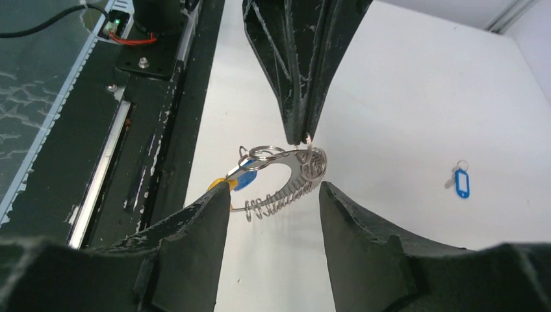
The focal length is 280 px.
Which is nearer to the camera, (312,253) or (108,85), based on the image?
(312,253)

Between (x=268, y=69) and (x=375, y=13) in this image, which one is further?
(x=375, y=13)

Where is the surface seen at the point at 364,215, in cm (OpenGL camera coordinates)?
(3.0, -2.1, -9.8)

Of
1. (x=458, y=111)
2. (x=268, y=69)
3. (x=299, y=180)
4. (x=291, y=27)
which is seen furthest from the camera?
(x=458, y=111)

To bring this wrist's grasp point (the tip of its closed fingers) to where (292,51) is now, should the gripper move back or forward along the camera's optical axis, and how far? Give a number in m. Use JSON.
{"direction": "back", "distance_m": 0.023}

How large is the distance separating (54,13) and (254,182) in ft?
1.193

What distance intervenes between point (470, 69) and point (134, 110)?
642mm

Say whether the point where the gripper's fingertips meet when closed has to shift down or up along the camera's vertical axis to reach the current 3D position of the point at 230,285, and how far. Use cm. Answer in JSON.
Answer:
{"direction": "down", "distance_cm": 11.7}

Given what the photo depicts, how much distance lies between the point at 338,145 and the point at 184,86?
23.6cm

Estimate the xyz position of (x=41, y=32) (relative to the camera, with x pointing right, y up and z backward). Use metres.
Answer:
(-0.313, 0.164, -0.366)

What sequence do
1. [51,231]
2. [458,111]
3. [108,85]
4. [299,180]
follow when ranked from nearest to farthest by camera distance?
[299,180] < [51,231] < [108,85] < [458,111]

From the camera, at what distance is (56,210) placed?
27.6cm

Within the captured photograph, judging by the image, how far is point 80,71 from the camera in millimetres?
355

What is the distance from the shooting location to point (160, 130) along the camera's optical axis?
347 millimetres

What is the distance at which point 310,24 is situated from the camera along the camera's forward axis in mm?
120

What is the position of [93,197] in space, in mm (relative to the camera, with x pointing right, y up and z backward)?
(-195, -43, -292)

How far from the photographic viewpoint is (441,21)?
2.109 feet

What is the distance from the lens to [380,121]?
448 millimetres

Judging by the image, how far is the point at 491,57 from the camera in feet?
2.046

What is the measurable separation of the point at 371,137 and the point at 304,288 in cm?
24.1

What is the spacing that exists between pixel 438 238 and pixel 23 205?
482 mm

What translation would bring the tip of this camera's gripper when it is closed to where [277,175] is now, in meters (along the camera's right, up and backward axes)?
(0.001, -0.008, -0.210)

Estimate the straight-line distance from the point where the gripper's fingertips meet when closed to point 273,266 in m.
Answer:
0.189

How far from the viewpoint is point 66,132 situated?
12.35 inches

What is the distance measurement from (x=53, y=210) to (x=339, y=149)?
34.4cm

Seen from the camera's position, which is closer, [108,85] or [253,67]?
[108,85]

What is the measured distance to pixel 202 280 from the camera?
9.0 centimetres
